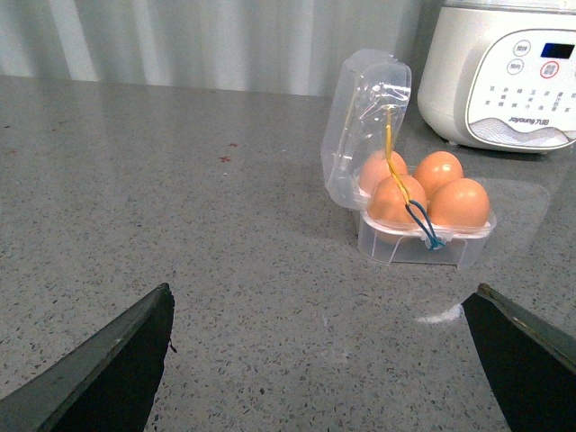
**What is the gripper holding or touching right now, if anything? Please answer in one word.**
Nothing

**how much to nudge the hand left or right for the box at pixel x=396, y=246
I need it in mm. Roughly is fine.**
Right by 70 millimetres.

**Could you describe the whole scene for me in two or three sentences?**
A clear plastic container with its lid up sits on a speckled dark grey surface, holding several rounded orange objects, with a yellow and blue strand hanging over its front. Behind it on the right is part of a white appliance with buttons and a small display, and a pale wall runs along the back. Two dark gripper fingers reach in from the bottom corners.

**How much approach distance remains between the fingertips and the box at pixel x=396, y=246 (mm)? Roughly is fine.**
138 millimetres.

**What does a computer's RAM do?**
Temporarily stores data in use

